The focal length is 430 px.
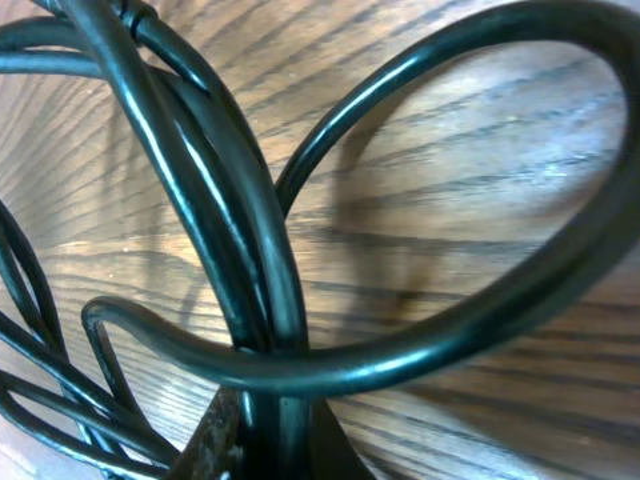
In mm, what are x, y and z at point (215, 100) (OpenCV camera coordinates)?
(-19, -25, 75)

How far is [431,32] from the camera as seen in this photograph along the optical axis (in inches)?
3.09

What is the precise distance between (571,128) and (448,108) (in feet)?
0.07

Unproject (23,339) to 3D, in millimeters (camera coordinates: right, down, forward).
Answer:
(-80, 27, 110)

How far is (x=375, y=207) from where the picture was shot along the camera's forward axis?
9.3 centimetres

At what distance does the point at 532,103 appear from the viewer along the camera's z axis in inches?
2.84

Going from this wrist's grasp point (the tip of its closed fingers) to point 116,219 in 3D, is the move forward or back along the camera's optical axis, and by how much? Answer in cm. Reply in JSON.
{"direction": "forward", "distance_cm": 6.2}

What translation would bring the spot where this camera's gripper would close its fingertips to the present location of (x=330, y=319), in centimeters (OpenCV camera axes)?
(1.0, -1.5, 1.2)

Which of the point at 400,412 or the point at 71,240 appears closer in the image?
the point at 400,412

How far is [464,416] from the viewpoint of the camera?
0.09 metres

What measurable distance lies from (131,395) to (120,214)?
2.52 inches

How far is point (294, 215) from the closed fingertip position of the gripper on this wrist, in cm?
4.2

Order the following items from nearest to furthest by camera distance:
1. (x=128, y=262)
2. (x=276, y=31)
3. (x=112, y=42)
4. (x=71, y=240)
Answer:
(x=112, y=42) → (x=276, y=31) → (x=128, y=262) → (x=71, y=240)

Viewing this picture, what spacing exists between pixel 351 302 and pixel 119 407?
0.260ft

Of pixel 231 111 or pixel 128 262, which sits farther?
pixel 128 262

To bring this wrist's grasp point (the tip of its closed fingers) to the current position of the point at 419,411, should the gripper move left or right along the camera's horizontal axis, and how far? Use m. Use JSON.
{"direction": "right", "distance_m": 0.030}

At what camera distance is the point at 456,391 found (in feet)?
0.30

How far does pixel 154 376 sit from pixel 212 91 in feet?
0.42

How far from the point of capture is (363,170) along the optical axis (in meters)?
0.09

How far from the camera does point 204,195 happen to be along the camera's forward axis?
0.215 ft

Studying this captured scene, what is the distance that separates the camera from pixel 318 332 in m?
0.11

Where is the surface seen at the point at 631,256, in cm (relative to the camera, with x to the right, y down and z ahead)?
(4.7, 0.3, 7.0)

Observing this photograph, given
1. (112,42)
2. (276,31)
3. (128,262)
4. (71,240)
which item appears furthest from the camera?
(71,240)

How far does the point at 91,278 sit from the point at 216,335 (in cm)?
8.0

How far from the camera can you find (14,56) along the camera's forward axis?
8.9 centimetres

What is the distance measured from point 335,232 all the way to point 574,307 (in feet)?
0.16
